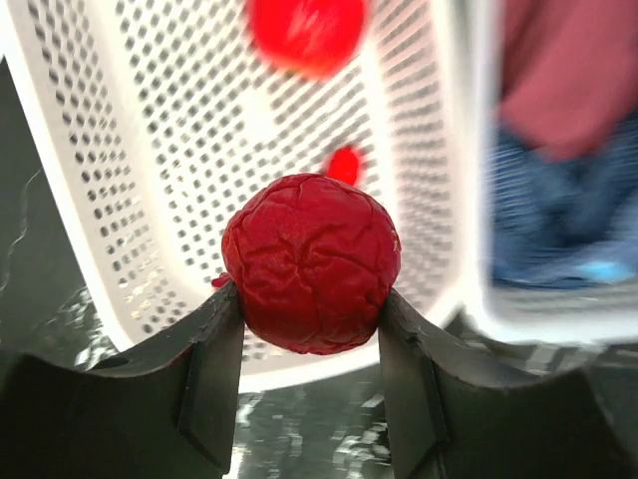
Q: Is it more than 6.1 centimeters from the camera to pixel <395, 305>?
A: yep
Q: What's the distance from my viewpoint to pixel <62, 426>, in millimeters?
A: Approximately 44 millimeters.
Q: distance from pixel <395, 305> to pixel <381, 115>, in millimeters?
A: Close to 223 millimeters.
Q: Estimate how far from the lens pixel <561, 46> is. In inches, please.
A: 9.0 inches.
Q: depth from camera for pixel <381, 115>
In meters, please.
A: I'd say 0.305 meters.
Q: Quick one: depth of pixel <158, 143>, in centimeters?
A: Approximately 29.7 centimeters.
